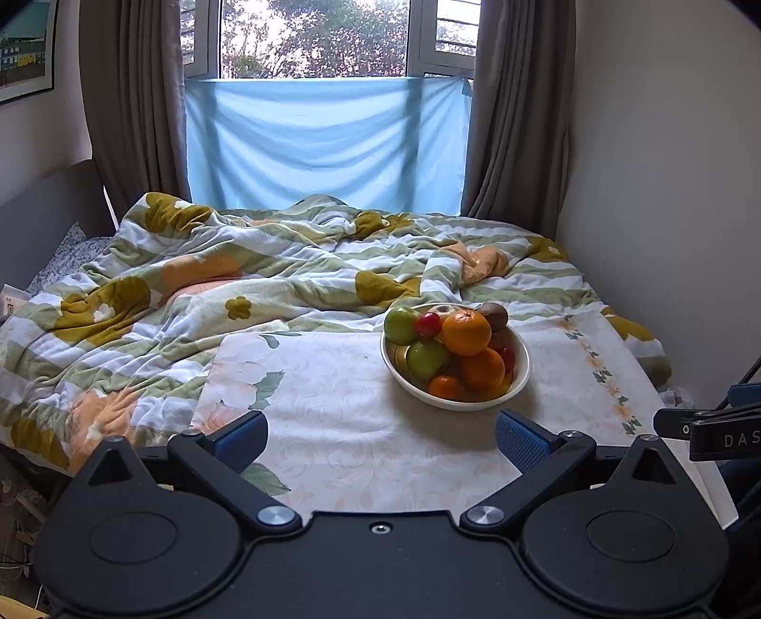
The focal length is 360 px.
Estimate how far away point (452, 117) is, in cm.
131.8
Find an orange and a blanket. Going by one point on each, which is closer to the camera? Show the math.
Orange: at (466, 332), depth ~ 37.6 cm
Blanket: at (114, 349), depth ~ 68.0 cm
Compare the depths: 37.6 < 68.0
Closer: orange
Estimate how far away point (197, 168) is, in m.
1.31
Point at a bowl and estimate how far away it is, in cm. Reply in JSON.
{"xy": [521, 373], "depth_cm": 41.5}
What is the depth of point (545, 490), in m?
0.07
